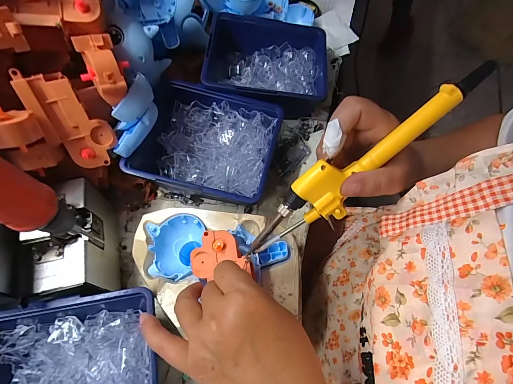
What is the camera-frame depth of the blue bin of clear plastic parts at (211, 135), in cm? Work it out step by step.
Edge pixels: (120, 160), (263, 193)
True size parallel to the image plane ≈ 19.0 cm
Apparent size = √((263 − 120)² + (193 − 160)²) = 147 px
Focal length ≈ 290 px
Distance = focal length × true size / apparent size = 290 × 19.0 / 147 = 37.5 cm
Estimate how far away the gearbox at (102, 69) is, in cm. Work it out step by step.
Edge pixels: (89, 34), (112, 106)
True size parallel to the image plane ≈ 7.2 cm
Apparent size = √((112 − 89)² + (106 − 34)²) = 76 px
Distance = focal length × true size / apparent size = 290 × 7.2 / 76 = 27.5 cm
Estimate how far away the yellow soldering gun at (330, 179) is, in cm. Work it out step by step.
Edge pixels: (248, 259), (488, 61)
True size parallel to the image plane ≈ 25.8 cm
Apparent size = √((488 − 248)² + (259 − 61)²) = 311 px
Distance = focal length × true size / apparent size = 290 × 25.8 / 311 = 24.1 cm
